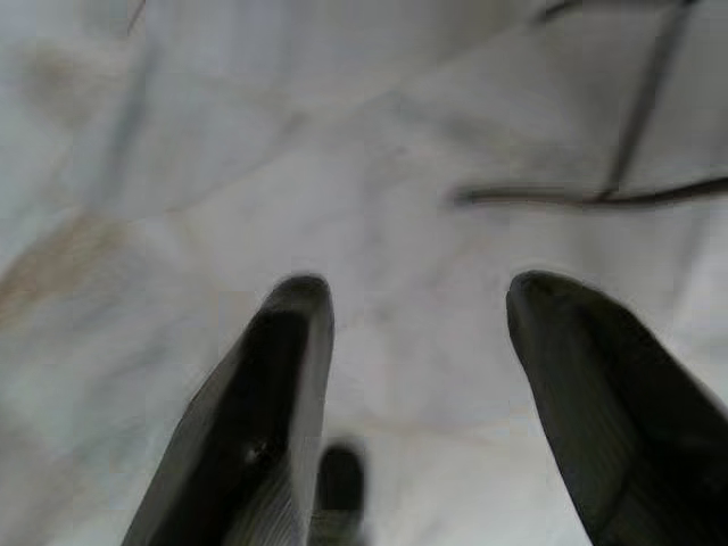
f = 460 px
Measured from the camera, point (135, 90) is 889 mm away.
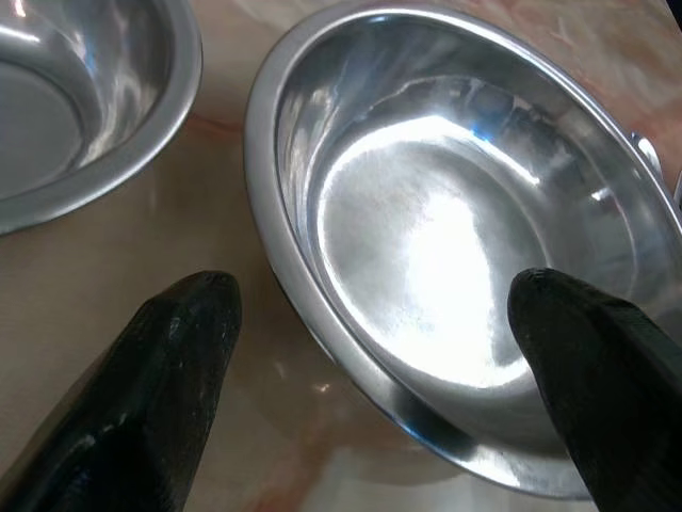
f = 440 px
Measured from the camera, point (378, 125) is 174 mm away.
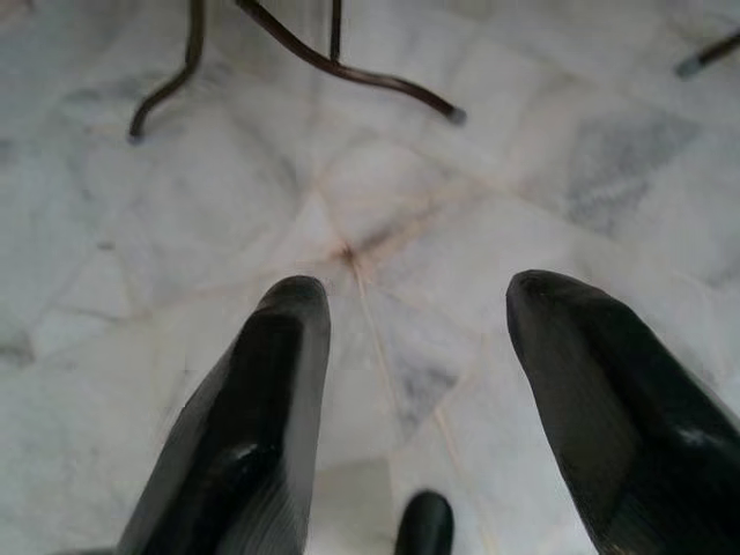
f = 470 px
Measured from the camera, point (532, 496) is 620 mm away.
